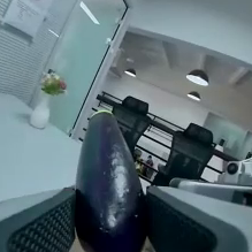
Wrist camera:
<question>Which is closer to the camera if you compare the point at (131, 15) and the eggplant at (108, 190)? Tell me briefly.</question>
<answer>It's the eggplant at (108, 190).</answer>
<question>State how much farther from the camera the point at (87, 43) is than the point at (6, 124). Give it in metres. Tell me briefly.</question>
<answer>1.22 meters behind.</answer>
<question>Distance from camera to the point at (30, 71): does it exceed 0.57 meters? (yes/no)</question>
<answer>yes</answer>
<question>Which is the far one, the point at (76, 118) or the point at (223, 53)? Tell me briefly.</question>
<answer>Probably the point at (76, 118).</answer>
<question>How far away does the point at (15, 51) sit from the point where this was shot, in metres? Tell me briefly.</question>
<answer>About 1.15 meters from the camera.</answer>
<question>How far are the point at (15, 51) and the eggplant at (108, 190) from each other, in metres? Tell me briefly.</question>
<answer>1.50 meters</answer>
